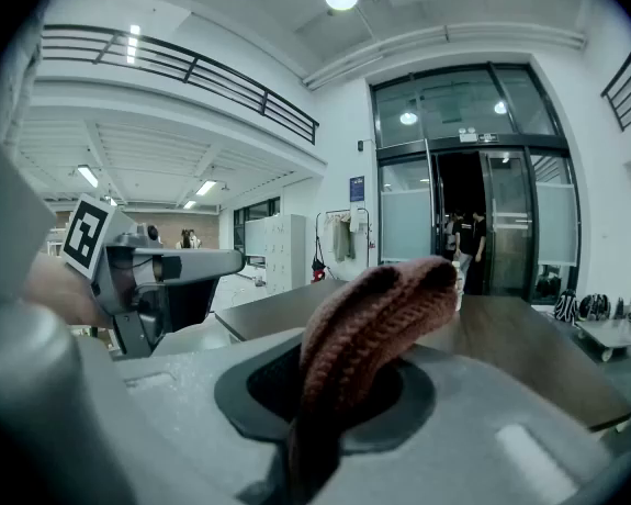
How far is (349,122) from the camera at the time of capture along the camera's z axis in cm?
266.1

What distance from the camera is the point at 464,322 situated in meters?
0.431

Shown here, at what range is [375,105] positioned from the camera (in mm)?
2604

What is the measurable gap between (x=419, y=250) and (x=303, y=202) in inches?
98.49

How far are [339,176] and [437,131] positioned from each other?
1.951 meters

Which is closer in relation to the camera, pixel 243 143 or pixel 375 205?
pixel 243 143

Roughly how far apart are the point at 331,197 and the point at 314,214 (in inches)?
20.92

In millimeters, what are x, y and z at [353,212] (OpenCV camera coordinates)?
(601, -631, 2520)

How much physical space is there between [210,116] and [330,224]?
89.11 inches

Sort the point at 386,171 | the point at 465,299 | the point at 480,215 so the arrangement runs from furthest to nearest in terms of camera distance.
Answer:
the point at 386,171 > the point at 480,215 > the point at 465,299

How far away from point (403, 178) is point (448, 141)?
984 mm

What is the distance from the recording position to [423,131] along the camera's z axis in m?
2.112

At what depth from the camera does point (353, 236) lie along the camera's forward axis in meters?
2.733

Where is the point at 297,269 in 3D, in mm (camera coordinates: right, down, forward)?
(-367, 356, 3462)

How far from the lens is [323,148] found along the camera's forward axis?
10.152 ft

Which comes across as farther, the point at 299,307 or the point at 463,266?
the point at 463,266

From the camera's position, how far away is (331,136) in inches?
115.56

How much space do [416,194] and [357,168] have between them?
44.27 inches

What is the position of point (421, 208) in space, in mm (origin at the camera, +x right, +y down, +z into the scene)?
(1728, -719, 2338)

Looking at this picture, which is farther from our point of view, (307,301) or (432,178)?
(432,178)

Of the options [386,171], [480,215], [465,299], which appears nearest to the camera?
[465,299]

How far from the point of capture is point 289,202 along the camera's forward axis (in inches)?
150.13

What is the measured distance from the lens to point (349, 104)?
2615mm
